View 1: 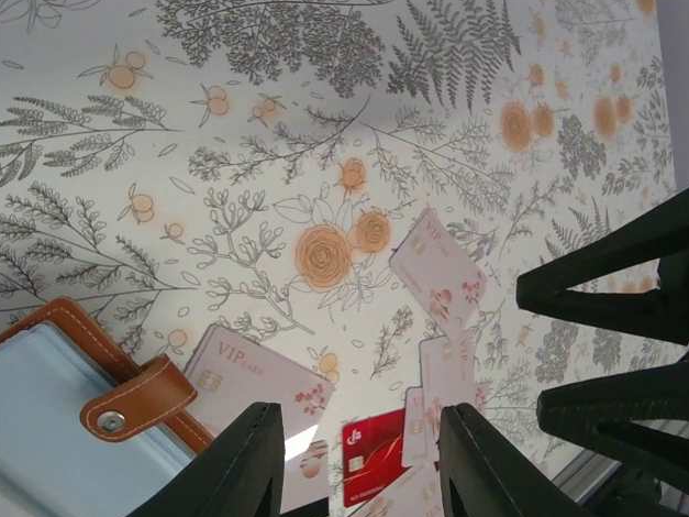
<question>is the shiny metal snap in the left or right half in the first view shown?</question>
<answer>Left</answer>
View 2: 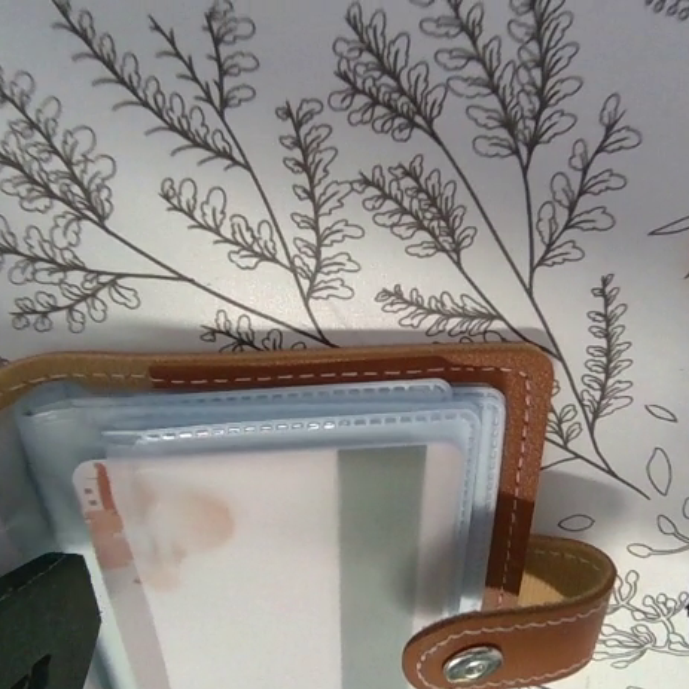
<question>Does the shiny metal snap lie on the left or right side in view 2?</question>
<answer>Right</answer>
